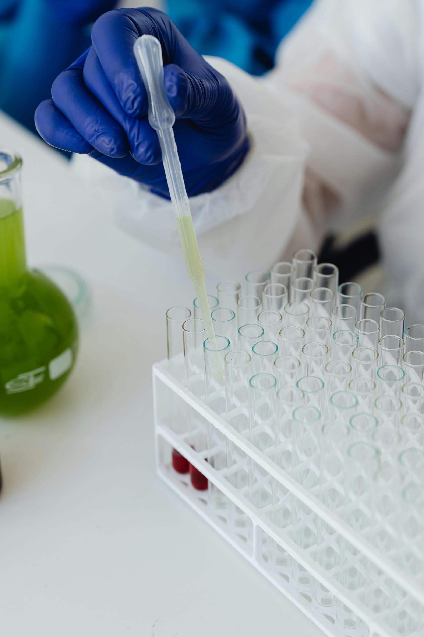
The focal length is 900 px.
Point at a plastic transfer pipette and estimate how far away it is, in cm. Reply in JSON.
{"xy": [172, 170], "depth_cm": 38.4}
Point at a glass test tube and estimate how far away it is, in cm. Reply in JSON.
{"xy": [237, 388], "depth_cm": 39.1}
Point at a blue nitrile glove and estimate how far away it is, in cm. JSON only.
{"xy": [123, 106], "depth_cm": 38.5}
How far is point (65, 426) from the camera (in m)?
0.461
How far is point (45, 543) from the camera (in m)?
0.404
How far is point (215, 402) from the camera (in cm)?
39.2
